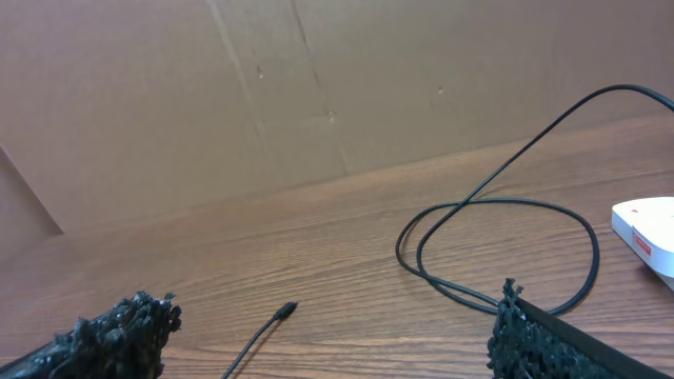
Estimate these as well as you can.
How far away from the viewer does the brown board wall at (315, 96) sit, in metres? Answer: 0.611 m
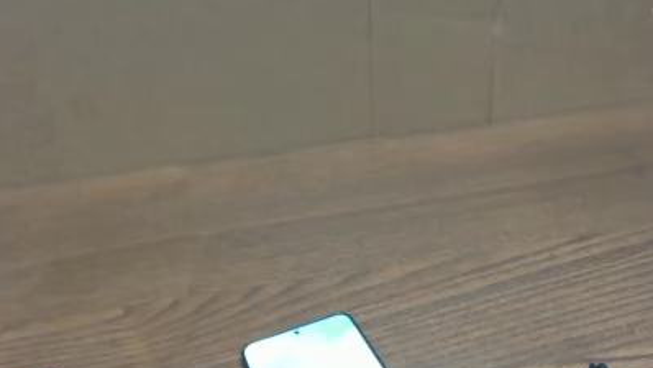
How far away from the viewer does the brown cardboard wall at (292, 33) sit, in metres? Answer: 0.582 m
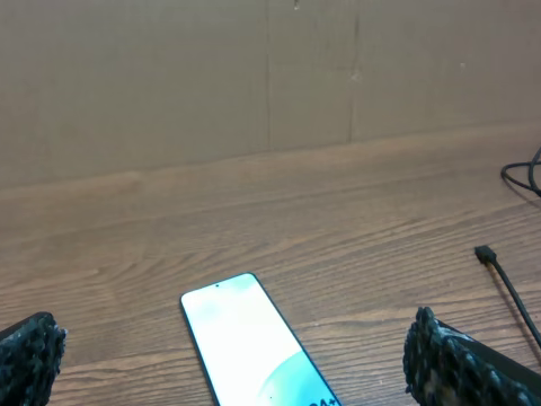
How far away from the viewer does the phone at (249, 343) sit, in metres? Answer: 0.285 m
